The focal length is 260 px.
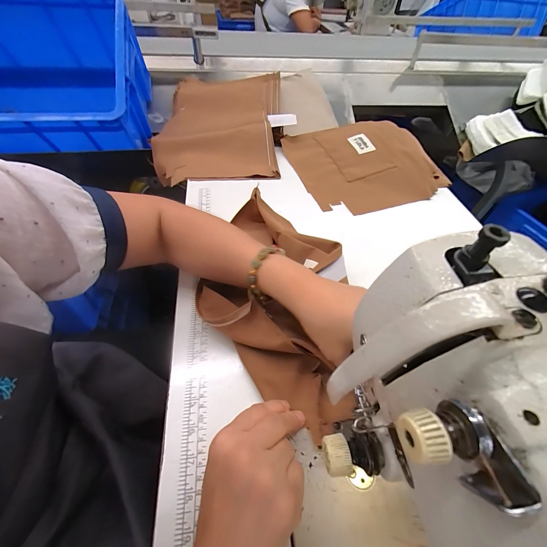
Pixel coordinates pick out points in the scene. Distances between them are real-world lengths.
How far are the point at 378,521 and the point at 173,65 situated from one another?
1094mm

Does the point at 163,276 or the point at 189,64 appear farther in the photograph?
the point at 163,276

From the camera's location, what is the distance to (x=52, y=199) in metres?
0.222

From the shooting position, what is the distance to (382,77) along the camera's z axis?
2.784 feet

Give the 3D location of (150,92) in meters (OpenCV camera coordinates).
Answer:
(-0.340, -0.499, 0.707)

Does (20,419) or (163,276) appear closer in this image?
(20,419)

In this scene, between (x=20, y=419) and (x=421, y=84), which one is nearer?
(x=20, y=419)

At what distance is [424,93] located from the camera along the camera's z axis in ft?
2.824

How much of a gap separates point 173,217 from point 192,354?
0.167m

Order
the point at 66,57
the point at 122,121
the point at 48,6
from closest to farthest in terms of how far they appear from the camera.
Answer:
the point at 122,121 < the point at 48,6 < the point at 66,57

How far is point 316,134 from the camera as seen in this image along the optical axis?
618 mm

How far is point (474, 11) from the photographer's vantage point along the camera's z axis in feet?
3.803

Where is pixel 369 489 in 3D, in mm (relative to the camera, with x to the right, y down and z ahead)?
(88, 198, 235)

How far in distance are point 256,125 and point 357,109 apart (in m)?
0.427

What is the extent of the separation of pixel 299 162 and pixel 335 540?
594 millimetres

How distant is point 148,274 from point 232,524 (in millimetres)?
1010

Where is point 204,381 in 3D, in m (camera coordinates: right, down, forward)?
(-0.077, 0.121, 0.287)

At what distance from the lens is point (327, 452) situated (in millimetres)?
146

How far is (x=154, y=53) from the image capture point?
0.767 m

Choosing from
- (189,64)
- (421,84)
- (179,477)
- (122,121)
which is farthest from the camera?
(421,84)

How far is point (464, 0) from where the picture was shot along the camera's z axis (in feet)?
3.681

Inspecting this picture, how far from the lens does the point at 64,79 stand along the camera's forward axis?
27.36 inches

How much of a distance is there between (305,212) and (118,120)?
414mm
